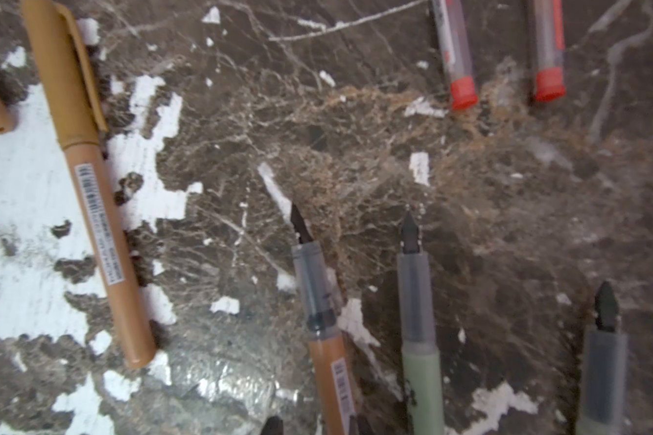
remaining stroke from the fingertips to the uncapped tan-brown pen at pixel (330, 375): 0.6 in
